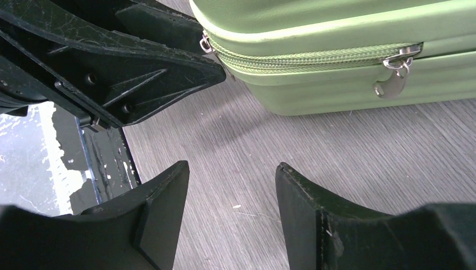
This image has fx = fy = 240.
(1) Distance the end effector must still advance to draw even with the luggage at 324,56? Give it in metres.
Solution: 0.017 m
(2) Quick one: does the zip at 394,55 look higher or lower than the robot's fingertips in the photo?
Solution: higher
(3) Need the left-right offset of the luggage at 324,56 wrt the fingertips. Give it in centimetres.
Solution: right 4.4 cm
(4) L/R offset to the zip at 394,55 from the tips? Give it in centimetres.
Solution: right 7.0 cm
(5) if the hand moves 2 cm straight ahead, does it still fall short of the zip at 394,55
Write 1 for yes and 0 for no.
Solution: 0
